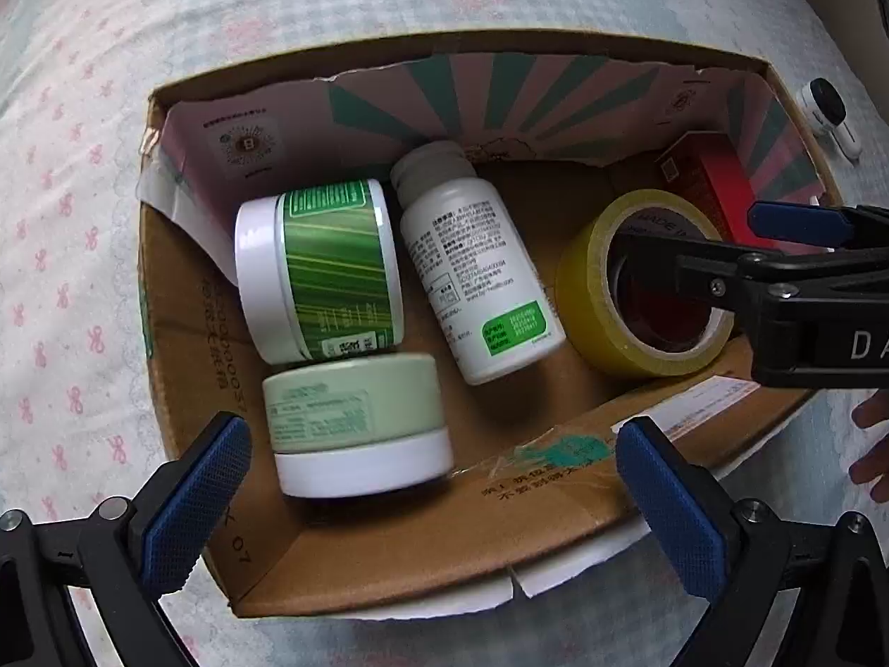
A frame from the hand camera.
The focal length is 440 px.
| the white pill bottle measured width | 1.6 inches |
| closer to camera (the white pill bottle vs the light blue patterned sheet located at (132,1)) | The white pill bottle |
| depth to the yellow tape roll | 7.1 inches |
